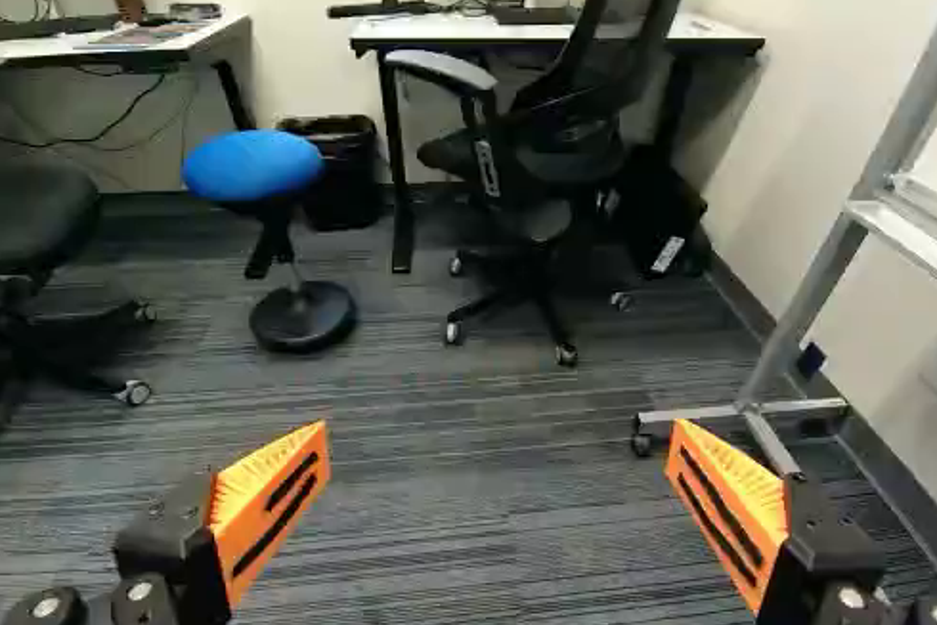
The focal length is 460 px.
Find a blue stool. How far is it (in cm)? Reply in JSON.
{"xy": [251, 172], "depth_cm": 103.1}
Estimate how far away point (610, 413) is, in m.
1.266
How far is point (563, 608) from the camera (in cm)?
89.7
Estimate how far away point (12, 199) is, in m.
1.021
